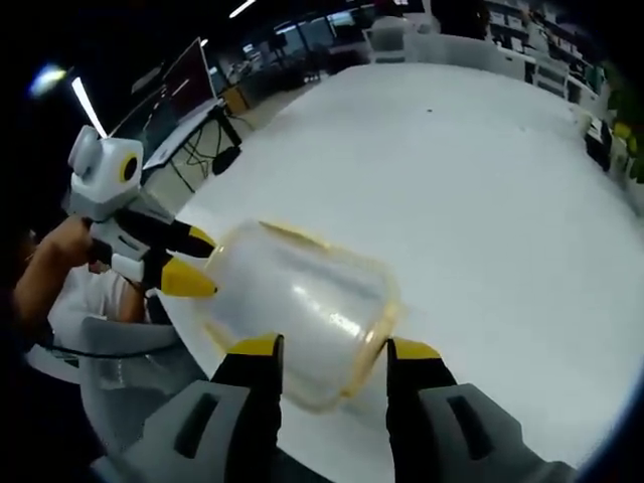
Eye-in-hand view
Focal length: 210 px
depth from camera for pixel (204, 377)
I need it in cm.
around 20.6 centimetres
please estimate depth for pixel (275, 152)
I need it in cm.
around 42.3 centimetres
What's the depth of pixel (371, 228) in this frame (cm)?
around 23.7 centimetres
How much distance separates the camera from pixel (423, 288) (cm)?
around 18.4 centimetres
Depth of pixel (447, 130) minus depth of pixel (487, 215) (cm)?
around 10.1 centimetres
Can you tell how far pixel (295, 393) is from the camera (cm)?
around 15.5 centimetres
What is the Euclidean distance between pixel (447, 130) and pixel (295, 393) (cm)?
around 43.4 centimetres
